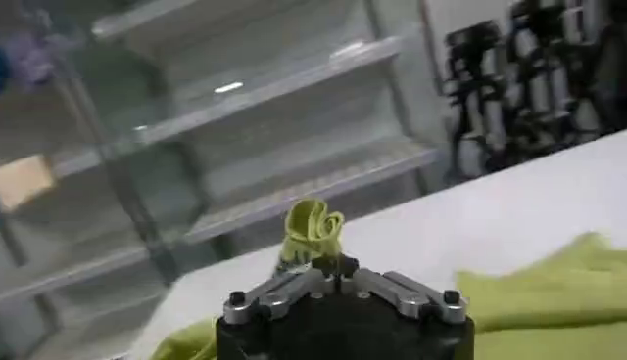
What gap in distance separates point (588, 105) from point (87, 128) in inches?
68.21

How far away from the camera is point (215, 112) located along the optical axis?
3.249ft

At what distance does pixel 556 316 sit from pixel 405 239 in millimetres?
224

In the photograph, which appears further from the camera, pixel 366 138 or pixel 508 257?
pixel 366 138

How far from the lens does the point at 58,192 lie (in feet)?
4.58

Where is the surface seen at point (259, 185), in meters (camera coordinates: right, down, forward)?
(-0.230, 0.005, 1.351)

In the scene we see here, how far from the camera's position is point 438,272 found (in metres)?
0.40

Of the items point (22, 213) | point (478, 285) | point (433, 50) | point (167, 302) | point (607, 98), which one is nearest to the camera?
point (478, 285)

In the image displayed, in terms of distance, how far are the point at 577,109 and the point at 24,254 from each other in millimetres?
2441

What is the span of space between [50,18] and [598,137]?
1936 mm

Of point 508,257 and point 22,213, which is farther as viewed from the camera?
point 22,213

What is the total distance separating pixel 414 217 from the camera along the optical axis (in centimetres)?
54.5

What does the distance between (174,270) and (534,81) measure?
1386 millimetres

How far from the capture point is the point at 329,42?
132.6cm

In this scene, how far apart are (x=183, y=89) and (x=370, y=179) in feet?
2.86

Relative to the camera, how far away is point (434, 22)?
1.46 meters

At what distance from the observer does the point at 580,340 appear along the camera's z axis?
260mm

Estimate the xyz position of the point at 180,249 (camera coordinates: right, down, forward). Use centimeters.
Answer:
(-44.6, 22.0, 107.5)

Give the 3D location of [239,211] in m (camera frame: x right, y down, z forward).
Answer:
(-0.262, 0.097, 1.134)

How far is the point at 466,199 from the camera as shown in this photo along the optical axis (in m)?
0.54

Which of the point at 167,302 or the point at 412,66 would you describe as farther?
the point at 412,66

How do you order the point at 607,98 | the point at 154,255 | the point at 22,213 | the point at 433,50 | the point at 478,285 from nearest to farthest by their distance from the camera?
the point at 478,285 < the point at 433,50 < the point at 154,255 < the point at 607,98 < the point at 22,213

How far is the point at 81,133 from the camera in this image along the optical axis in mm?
1313
